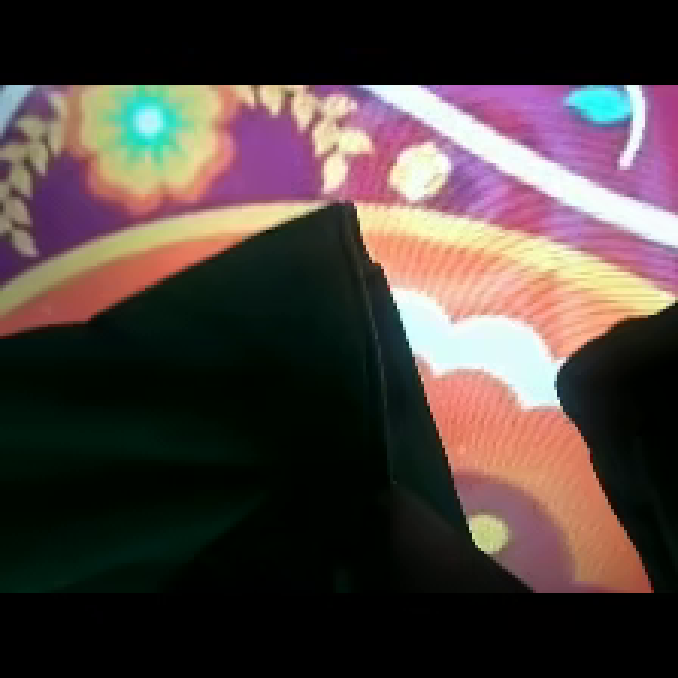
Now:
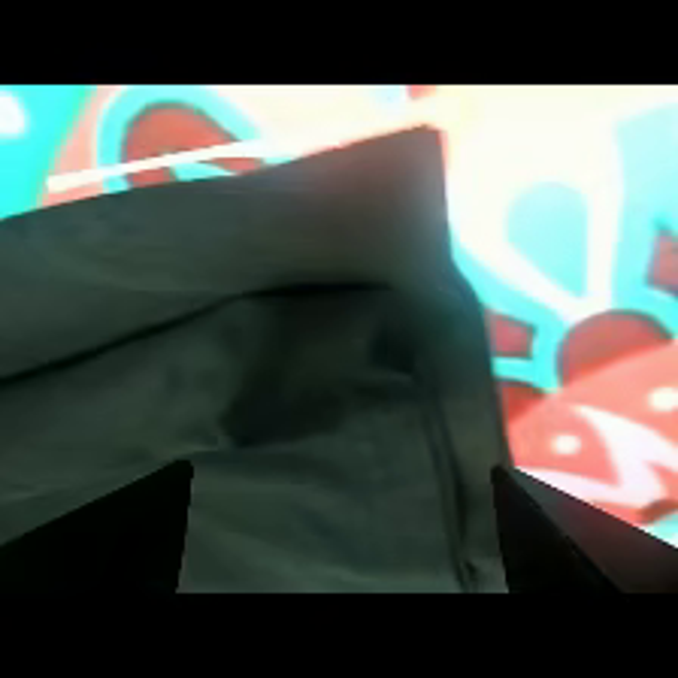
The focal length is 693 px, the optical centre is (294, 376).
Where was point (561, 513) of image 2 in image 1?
on the gripper
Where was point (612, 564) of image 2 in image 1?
on the gripper
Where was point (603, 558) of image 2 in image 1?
on the gripper
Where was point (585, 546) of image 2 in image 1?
on the gripper
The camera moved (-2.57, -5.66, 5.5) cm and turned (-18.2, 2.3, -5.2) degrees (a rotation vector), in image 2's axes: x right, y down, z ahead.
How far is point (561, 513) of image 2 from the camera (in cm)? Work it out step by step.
In image 1: it moves with the camera, so can't triangulate
Depth by eye ≈ 13.6 cm
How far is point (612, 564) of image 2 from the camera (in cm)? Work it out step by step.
In image 1: it moves with the camera, so can't triangulate
Depth by eye ≈ 11.5 cm
